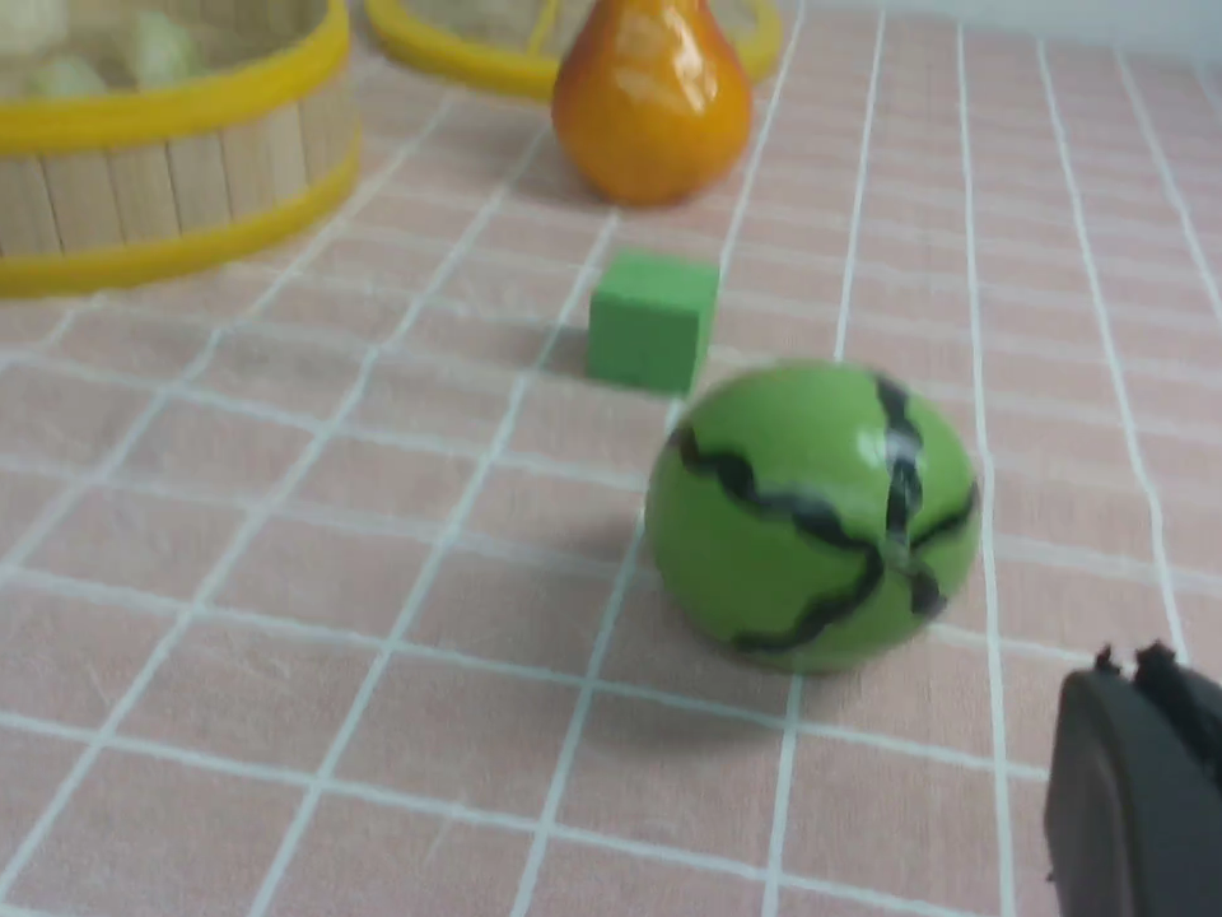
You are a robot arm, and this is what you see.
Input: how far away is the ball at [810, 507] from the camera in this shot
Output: The ball at [810, 507] sits about 23.1 centimetres away.
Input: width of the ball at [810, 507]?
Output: It measures about 7.0 centimetres.
